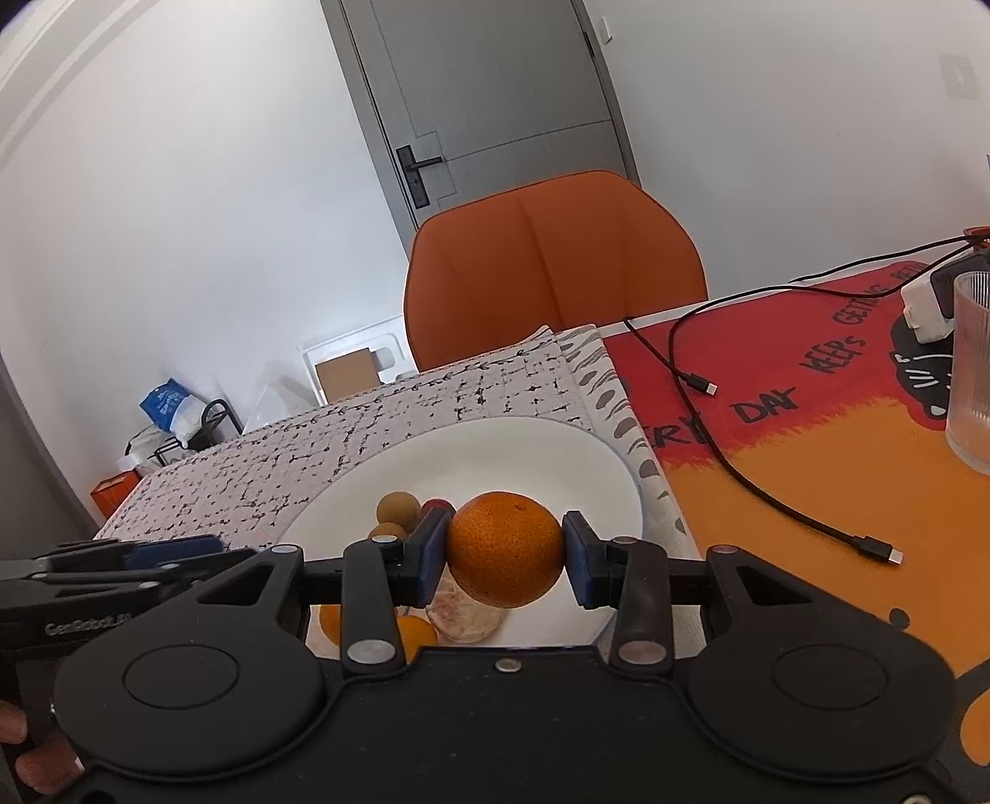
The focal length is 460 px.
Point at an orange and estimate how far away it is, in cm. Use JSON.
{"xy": [503, 540], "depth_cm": 11.2}
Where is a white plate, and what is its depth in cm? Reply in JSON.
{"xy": [558, 464], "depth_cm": 25.1}
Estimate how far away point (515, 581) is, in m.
0.111
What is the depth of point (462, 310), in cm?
68.9
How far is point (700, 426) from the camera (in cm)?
28.5
